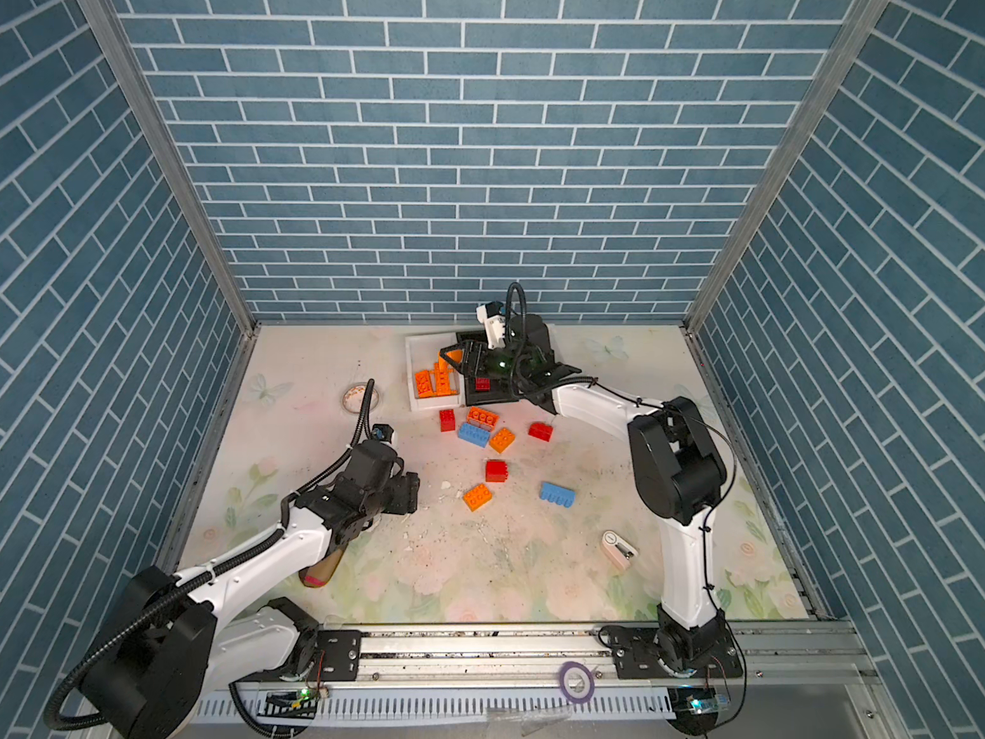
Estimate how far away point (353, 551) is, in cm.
86.3
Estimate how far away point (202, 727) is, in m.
0.696
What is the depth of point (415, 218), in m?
1.026
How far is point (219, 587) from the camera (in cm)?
45.8
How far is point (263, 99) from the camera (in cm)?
84.6
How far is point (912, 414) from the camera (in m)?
0.675
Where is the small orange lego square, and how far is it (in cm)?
(502, 439), 99.3 cm
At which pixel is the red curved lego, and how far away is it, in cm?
(535, 430), 100.5 cm
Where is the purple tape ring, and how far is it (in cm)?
(577, 683), 73.0 cm
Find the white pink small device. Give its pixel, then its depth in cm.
(617, 548), 84.8 cm
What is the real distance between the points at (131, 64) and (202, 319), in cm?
49.0
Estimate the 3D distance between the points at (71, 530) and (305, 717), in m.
0.453
